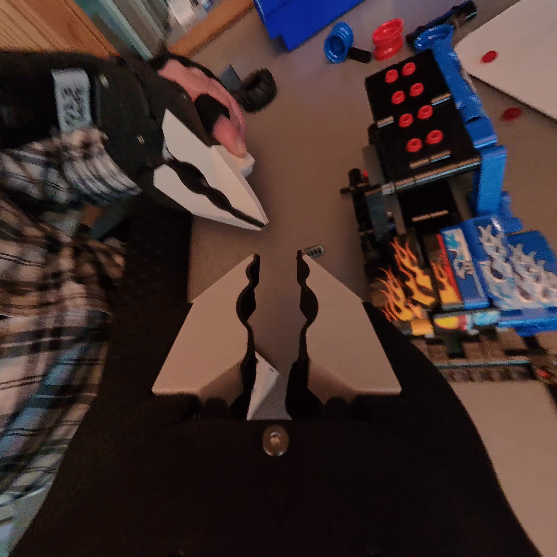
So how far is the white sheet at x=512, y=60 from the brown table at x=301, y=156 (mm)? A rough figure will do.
187 millimeters.

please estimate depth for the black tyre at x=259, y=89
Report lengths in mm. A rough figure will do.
317 millimeters.

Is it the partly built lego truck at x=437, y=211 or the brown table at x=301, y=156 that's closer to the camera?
The partly built lego truck.

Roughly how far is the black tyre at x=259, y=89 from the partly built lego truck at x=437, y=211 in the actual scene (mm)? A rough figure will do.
316 millimeters.

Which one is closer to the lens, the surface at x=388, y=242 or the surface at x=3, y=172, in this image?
The surface at x=388, y=242.

